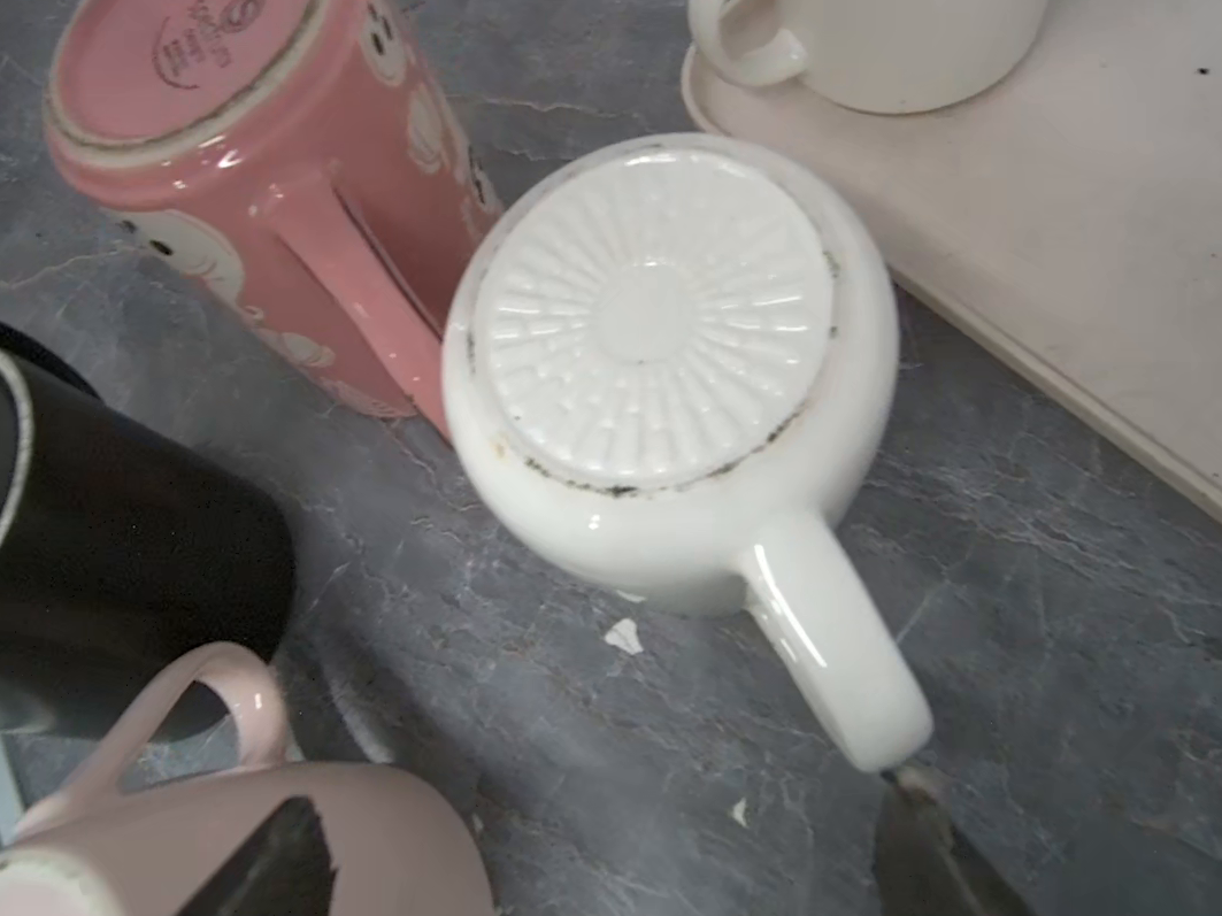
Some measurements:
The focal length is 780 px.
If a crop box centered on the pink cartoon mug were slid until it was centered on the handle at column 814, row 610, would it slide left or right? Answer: right
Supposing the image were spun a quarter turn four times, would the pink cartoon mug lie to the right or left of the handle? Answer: left
